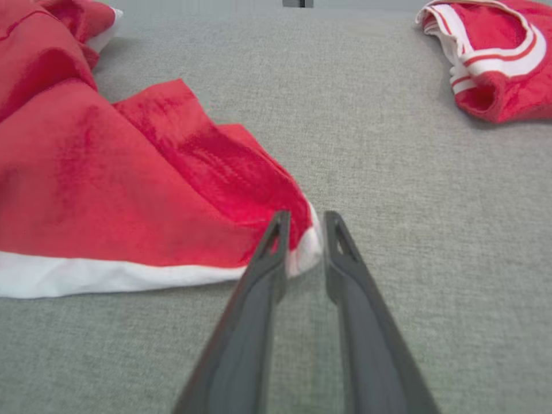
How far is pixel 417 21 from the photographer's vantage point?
0.806ft

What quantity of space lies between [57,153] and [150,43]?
18.2cm

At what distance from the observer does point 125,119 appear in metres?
0.136

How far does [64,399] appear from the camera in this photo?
0.112 meters

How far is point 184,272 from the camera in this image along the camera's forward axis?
0.123 m

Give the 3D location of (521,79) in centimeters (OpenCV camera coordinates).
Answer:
(15.3, -8.0, 15.3)

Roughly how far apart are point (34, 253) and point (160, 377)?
0.081 meters

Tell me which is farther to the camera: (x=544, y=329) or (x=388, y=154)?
(x=388, y=154)

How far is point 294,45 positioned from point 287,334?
22.9 cm

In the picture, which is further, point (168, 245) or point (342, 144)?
point (342, 144)

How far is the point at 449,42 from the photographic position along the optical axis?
20.3 cm

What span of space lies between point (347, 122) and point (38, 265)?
17.4cm

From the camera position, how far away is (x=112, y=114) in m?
0.133

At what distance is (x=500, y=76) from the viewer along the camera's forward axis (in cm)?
14.1

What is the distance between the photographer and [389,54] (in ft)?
0.718

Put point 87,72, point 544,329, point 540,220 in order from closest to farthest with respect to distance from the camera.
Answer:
1. point 544,329
2. point 540,220
3. point 87,72

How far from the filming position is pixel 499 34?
18.9 cm

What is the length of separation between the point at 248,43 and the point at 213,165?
16.8 centimetres

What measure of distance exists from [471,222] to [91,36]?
0.291 m

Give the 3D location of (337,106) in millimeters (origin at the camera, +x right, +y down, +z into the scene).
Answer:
(41, -67, 182)

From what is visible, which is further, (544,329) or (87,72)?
(87,72)

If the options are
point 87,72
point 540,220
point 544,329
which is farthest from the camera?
point 87,72

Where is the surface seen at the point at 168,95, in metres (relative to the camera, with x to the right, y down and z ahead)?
(-0.054, -0.057, 0.148)
